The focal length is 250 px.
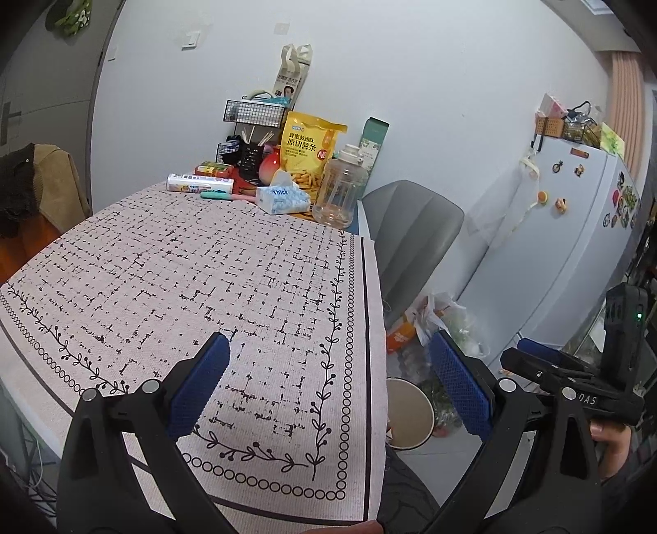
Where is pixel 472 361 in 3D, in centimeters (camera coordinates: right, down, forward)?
(5.7, 3.9, 8.2)

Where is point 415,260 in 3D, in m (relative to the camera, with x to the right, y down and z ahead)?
(0.310, -0.010, 0.862)

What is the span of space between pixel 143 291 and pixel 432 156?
113.7 centimetres

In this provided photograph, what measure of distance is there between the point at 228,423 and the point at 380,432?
17.1 cm

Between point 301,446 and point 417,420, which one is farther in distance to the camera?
point 417,420

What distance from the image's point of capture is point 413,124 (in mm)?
934

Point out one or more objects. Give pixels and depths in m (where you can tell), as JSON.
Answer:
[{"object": "tissue pack", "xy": [284, 199], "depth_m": 0.655}, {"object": "trash bin", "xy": [428, 404], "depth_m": 0.640}, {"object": "fridge", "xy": [567, 231]}, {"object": "wire rack", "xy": [253, 110]}, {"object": "yellow snack bag", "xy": [308, 152], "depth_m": 0.773}, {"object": "clear plastic jar", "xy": [340, 189]}]

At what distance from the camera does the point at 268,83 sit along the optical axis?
897 mm

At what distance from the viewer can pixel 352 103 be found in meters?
0.919

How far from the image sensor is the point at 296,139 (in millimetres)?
753

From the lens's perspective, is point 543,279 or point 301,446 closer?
point 301,446

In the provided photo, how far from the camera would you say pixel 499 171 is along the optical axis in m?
0.969

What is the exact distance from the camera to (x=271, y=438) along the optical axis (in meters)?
0.207

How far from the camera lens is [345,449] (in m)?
0.217

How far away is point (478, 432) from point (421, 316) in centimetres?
123.0

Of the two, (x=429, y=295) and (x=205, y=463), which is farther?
(x=429, y=295)

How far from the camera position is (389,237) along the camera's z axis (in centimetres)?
102.3

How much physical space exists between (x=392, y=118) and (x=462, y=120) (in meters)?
0.333
